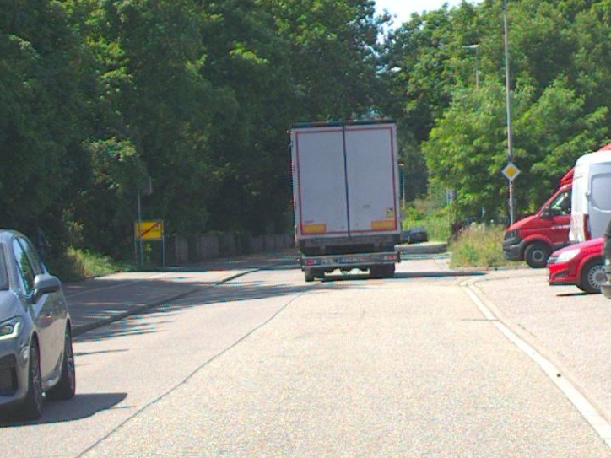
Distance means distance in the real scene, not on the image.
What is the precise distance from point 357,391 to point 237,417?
2848 millimetres

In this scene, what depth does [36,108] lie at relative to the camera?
6694 centimetres

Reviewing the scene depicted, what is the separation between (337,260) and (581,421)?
157 ft

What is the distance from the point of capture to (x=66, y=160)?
7150 centimetres

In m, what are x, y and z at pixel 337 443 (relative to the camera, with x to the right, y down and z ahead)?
(0.22, 1.44, 19.51)

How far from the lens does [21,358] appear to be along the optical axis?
22639mm

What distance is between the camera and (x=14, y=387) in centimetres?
2256

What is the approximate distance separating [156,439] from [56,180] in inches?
2022

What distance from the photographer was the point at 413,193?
6900 cm

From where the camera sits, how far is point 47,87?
223 ft

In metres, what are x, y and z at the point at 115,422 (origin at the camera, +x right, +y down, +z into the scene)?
(-1.46, 1.47, 22.15)

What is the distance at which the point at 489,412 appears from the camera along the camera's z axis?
2221cm

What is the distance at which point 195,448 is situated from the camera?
19.2m

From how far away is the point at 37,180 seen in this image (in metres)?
69.8

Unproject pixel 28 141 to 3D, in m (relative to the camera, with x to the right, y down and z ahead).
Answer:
(-6.29, -1.98, 66.01)
